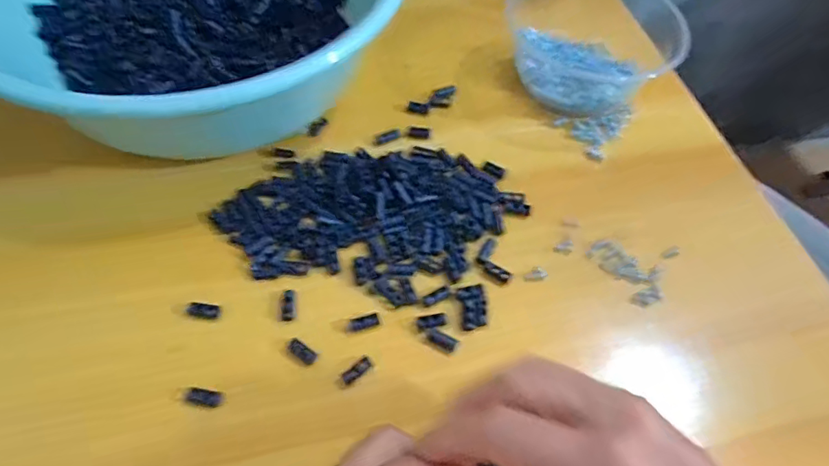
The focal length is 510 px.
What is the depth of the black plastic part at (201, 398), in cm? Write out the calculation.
Opposite edges: (184, 393), (222, 401)
Real size ~ 2.1 cm
Size in pixels = sqrt((222 - 184)**2 + (401 - 393)**2) = 39 px
Distance = focal length * real size / size in pixels = 510 * 2.1 / 39 = 27.5 cm
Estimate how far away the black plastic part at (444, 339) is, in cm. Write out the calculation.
Opposite edges: (426, 331), (456, 348)
Real size ~ 2.1 cm
Size in pixels = sqrt((456 - 426)**2 + (348 - 331)**2) = 34 px
Distance = focal length * real size / size in pixels = 510 * 2.1 / 34 = 31.5 cm
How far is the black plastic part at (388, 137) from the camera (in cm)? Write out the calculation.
Opposite edges: (373, 142), (401, 133)
Real size ~ 2.2 cm
Size in pixels = sqrt((401 - 373)**2 + (142 - 133)**2) = 29 px
Distance = focal length * real size / size in pixels = 510 * 2.2 / 29 = 38.7 cm
